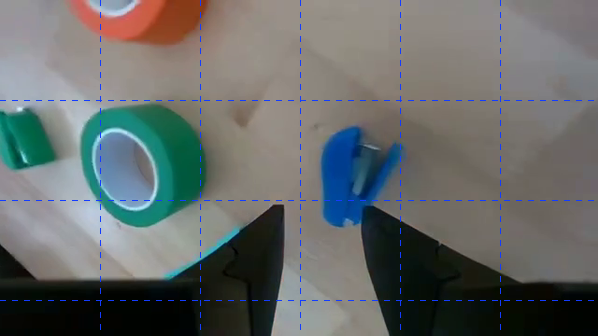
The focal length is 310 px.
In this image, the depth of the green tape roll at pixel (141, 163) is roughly 6.6 in.
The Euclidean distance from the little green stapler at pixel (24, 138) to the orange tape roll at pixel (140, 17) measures 5.4 in.
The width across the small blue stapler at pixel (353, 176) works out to 1.0 in.
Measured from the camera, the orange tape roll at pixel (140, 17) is 4.8 in away.
